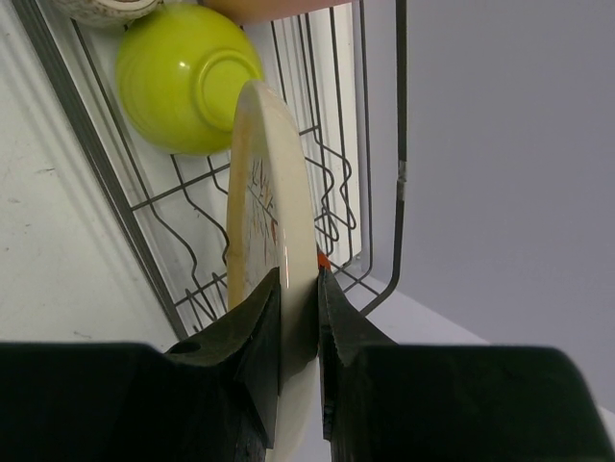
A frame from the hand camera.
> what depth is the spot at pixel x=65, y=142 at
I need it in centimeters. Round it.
Approximately 27 centimeters
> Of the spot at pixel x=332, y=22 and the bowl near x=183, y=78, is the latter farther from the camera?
Nope
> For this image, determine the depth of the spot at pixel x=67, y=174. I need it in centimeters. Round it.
Approximately 28 centimeters
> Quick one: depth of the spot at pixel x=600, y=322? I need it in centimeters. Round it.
Approximately 35 centimeters
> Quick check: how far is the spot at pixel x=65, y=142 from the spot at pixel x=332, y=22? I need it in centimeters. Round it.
Approximately 27 centimeters
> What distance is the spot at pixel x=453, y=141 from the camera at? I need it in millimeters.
Approximately 388 millimeters
